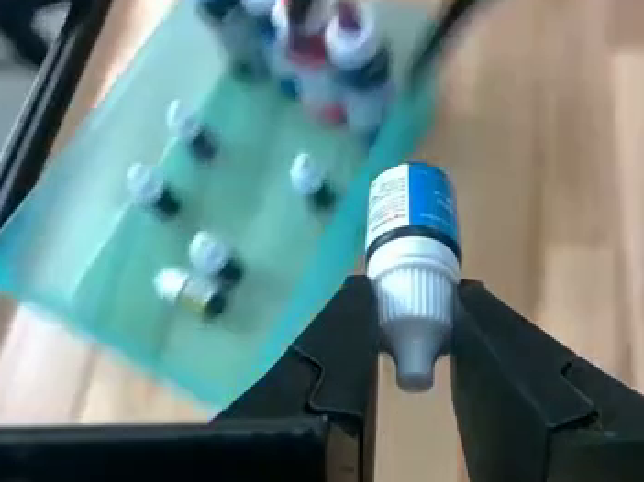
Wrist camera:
Nudge the whitish cap located at (208, 250) a little leftward in the picture: are the bottle located at (411, 237) and the whitish cap located at (208, 250) then further apart or closer together?
=> Further apart.
If a robot that mixes up left and right were told to grab the one on the right in this view, which of the whitish cap located at (208, 250) or the bottle located at (411, 237) would it grab?
=> The whitish cap.
If the gripper traveled in a straight line from the camera to each object, which trip would be longer, the whitish cap located at (208, 250) or the bottle located at (411, 237)?
=> The whitish cap.
Moving straight at a fixed speed, which of the whitish cap located at (208, 250) or the bottle located at (411, 237) would take the camera fewer seconds to touch?
=> The bottle.
